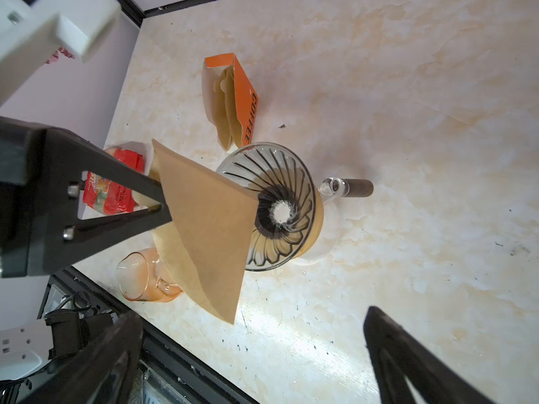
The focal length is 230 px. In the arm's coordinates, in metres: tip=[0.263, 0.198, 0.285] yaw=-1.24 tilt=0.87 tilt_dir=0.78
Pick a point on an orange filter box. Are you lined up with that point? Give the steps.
Orange filter box: pixel (230, 98)
Spot straight below the gripper: (335, 279)
Gap right in the image ≈ -0.122 m
Gap up in the image ≈ 0.262 m
Image right, in the arm's axes = (cos(yaw), sin(yaw)) = (cos(-1.24), sin(-1.24)) = (0.325, -0.946)
Image up, in the arm's axes = (-sin(yaw), cos(yaw)) = (0.946, 0.325)
Move = gap right × image right + gap up × image up = -0.122 × (0.325, -0.946) + 0.262 × (0.946, 0.325) = (0.208, 0.201) m
Target = tip + move = (0.263, 0.198) + (0.208, 0.201) = (0.471, 0.399) m
Length of the move = √(0.208² + 0.201²) = 0.289 m
Lined up (within 0.02 m)? 0.289 ≥ 0.02, so no
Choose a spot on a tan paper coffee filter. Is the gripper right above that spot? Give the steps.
Tan paper coffee filter: pixel (203, 241)
Spot straight below the gripper: (335, 279)
Gap right in the image ≈ -0.056 m
Gap up in the image ≈ 0.036 m
Image right, in the arm's axes = (cos(yaw), sin(yaw)) = (cos(-1.24), sin(-1.24)) = (0.325, -0.946)
Image up, in the arm's axes = (-sin(yaw), cos(yaw)) = (0.946, 0.325)
Move = gap right × image right + gap up × image up = -0.056 × (0.325, -0.946) + 0.036 × (0.946, 0.325) = (0.016, 0.065) m
Target = tip + move = (0.263, 0.198) + (0.016, 0.065) = (0.279, 0.263) m
Length of the move = √(0.016² + 0.065²) = 0.067 m
Lined up (within 0.02 m)? 0.067 ≥ 0.02, so no
